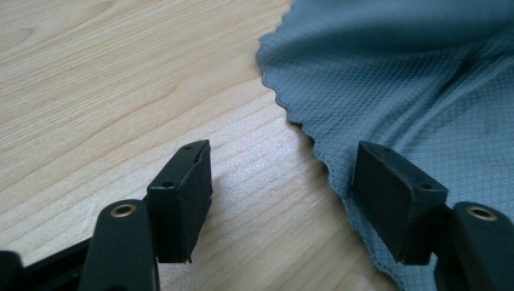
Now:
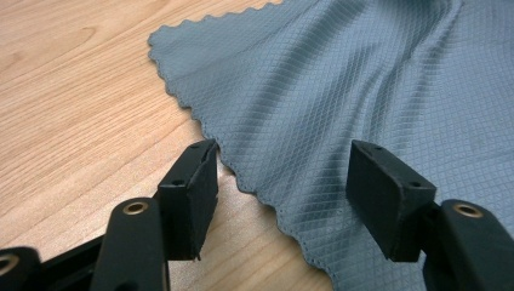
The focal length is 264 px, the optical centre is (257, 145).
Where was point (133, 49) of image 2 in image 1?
[66, 52]
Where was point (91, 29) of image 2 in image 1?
[28, 31]
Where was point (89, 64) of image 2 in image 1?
[17, 67]
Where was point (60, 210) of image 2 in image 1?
out of view
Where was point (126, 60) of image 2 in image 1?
[57, 63]
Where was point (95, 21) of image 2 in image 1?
[34, 22]
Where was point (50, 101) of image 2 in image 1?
out of view
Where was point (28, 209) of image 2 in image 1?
out of view
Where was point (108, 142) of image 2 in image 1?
[18, 149]
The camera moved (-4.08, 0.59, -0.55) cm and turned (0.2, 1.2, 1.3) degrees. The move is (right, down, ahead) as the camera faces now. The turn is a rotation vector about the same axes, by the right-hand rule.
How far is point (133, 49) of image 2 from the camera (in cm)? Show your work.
Match in image 1: (66, 52)
Lens distortion: small
With the camera's turn undone = (66, 52) rotated by (-0.2, -1.2, -1.3) degrees = (56, 56)
Disparity in x = 56 - 133 = -77 px
Pixels from centre = 56 - 257 = -201 px
Depth = (focal length · move right - pixels from centre · move ahead) / disparity = (264 · (-4.08) - (-201) · (-0.55)) / (-77) = (-1077.12 - 110.55) / (-77) = -1187.67 / (-77) = 15.4 cm
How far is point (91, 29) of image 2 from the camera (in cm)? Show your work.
Match in image 1: (28, 31)
Lens distortion: small
With the camera's turn undone = (28, 31) rotated by (-0.2, -1.2, -1.3) degrees = (16, 35)
Disparity in x = 16 - 91 = -75 px
Pixels from centre = 16 - 257 = -241 px
Depth = (focal length · move right - pixels from centre · move ahead) / disparity = (264 · (-4.08) - (-241) · (-0.55)) / (-75) = (-1077.12 - 132.55) / (-75) = -1209.67 / (-75) = 16.1 cm
